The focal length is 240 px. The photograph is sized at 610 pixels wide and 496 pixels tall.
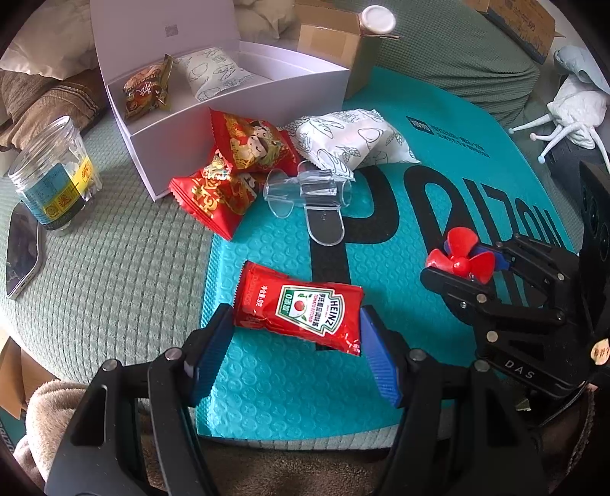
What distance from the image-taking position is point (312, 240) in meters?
0.152

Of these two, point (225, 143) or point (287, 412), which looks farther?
point (225, 143)

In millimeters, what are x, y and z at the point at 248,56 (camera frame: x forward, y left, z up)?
(275, 78, 296)

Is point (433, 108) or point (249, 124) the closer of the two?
point (249, 124)

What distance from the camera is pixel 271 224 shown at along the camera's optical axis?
0.153 metres

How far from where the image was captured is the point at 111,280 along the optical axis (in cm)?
12.1

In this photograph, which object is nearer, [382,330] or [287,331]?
[382,330]

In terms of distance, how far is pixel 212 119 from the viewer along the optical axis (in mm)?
128

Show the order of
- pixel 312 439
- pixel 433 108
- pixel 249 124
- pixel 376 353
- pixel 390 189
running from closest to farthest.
pixel 376 353
pixel 312 439
pixel 249 124
pixel 390 189
pixel 433 108

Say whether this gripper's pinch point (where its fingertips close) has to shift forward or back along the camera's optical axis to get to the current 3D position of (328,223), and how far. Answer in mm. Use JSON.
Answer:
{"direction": "forward", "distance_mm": 29}

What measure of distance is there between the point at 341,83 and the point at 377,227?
0.162m

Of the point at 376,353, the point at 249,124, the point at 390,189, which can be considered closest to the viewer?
the point at 376,353

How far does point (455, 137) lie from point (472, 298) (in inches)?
12.53

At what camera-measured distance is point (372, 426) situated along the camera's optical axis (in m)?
0.097

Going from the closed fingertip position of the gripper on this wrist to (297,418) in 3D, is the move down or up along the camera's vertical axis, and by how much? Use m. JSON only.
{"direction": "down", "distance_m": 0.054}

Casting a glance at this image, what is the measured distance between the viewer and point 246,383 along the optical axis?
0.341 ft

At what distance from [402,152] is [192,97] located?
25.9 centimetres

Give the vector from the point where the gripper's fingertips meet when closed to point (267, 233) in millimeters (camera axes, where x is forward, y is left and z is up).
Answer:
(19, 19, 42)

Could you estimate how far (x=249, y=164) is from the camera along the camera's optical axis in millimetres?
142

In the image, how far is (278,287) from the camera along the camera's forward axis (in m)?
0.121

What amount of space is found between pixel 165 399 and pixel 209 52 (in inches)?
13.99

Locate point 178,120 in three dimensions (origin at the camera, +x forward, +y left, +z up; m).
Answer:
(0.123, 0.077, 0.081)

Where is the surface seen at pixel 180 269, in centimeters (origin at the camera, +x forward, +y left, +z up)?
(13.4, 7.4, -1.6)

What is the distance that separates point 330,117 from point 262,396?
20.4 cm

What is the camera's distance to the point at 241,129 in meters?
0.142

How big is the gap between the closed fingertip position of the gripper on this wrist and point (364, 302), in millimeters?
41

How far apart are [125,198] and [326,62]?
250mm
